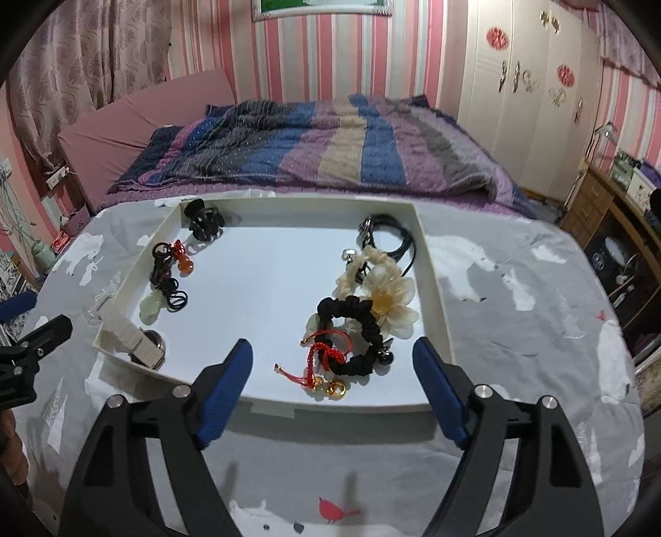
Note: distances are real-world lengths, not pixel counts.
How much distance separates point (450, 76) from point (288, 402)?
2.626 m

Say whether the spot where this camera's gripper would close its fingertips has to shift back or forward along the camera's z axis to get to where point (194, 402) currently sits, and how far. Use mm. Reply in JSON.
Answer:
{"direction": "back", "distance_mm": 63}

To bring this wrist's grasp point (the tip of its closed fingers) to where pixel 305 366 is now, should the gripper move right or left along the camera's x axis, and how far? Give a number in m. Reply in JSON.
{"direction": "left", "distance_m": 0.022}

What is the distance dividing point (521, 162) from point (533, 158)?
0.537ft

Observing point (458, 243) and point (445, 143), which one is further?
point (445, 143)

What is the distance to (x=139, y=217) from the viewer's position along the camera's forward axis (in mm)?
348

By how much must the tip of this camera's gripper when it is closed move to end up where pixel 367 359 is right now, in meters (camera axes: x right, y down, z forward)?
(0.028, 0.034, 0.062)

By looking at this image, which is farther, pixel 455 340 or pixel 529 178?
pixel 529 178

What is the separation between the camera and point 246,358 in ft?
0.331

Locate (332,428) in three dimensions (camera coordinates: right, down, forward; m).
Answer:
(0.001, 0.119, 0.166)

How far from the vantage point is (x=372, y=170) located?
0.881 meters

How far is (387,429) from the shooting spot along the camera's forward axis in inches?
6.47

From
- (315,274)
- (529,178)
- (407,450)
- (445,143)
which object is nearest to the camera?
(407,450)

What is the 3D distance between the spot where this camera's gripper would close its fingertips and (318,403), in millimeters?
54

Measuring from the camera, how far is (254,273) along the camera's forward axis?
26.9cm

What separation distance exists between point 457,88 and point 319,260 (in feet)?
7.347

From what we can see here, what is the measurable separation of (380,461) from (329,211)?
277 mm

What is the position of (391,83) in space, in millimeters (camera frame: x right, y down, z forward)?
(610, -1878, 1973)

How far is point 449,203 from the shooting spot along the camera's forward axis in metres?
0.827

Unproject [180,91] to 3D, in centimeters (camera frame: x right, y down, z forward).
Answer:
(-125.0, -149.9, 143.2)

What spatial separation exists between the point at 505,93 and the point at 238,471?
8.232ft

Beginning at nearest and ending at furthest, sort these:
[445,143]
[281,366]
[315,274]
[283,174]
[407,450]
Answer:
1. [407,450]
2. [281,366]
3. [315,274]
4. [283,174]
5. [445,143]

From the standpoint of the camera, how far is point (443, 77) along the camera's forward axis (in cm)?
178.5

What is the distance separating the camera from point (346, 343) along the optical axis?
0.213m

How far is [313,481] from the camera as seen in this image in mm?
137

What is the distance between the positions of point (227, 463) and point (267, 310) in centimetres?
14.7
